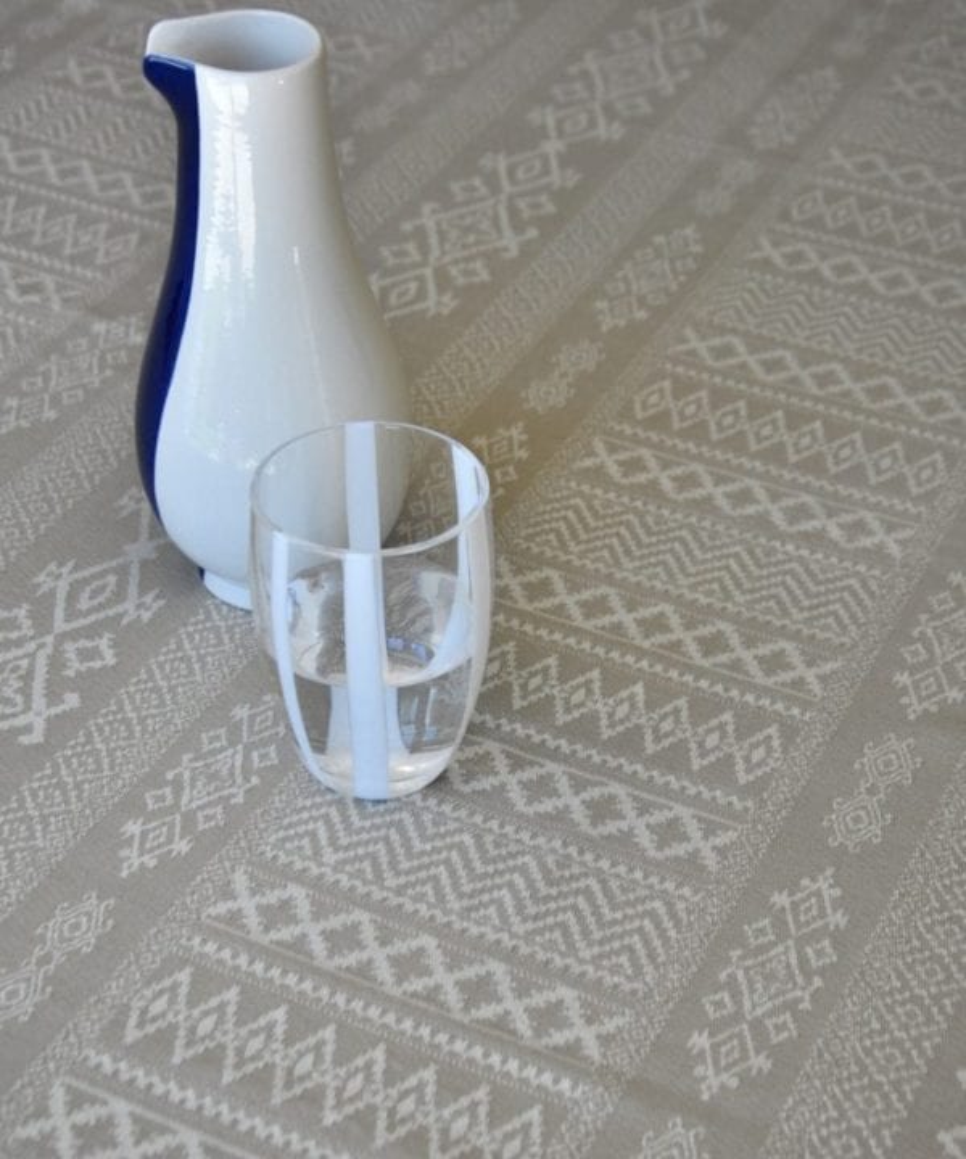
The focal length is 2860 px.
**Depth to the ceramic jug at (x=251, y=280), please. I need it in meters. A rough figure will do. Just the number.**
1.00

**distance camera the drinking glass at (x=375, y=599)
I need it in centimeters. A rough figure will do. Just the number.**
93

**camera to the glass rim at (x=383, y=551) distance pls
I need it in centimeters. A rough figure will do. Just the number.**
92

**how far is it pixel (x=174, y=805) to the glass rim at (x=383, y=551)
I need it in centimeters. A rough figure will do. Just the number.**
14

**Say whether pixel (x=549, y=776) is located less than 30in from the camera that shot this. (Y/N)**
N

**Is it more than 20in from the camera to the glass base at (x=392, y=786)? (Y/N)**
Y

